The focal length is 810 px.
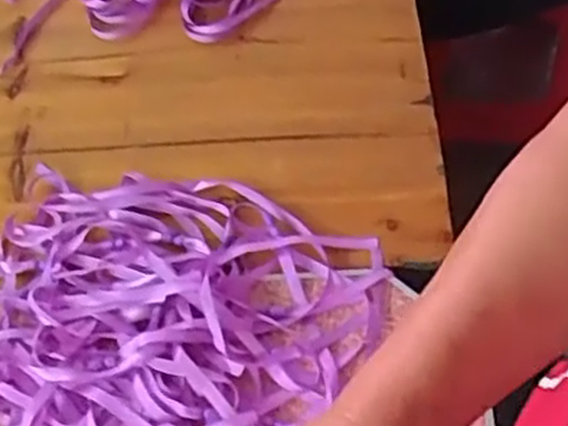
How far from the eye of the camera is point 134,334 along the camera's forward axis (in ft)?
2.17

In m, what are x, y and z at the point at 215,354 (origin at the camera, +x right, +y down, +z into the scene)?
(-0.055, 0.111, 0.647)

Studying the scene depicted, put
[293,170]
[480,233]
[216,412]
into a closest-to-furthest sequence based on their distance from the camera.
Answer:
[480,233] < [216,412] < [293,170]

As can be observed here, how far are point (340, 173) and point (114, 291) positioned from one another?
8.77 inches

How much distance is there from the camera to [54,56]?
32.42 inches

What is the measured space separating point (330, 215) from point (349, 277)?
2.41 inches

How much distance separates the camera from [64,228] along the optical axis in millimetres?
710

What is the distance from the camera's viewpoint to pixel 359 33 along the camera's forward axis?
2.634 feet

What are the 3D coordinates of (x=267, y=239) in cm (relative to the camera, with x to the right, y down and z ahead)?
(-1.5, 2.2, 69.5)

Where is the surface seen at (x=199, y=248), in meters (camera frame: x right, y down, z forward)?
(-0.073, 0.030, 0.695)

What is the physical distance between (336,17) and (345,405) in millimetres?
577

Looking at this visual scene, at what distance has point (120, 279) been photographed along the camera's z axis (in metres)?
0.68

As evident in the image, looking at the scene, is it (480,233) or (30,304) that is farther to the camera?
(30,304)

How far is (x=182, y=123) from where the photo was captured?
30.27 inches

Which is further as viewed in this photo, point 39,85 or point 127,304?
point 39,85

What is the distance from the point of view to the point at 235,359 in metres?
0.64

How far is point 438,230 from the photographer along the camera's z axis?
27.49 inches

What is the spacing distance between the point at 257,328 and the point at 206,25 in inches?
12.88

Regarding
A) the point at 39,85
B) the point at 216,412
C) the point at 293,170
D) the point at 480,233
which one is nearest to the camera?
the point at 480,233

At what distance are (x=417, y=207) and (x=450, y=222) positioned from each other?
0.03 m

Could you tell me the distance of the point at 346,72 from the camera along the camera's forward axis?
0.78 meters

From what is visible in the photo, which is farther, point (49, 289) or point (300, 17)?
point (300, 17)

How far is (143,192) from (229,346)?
0.17 m
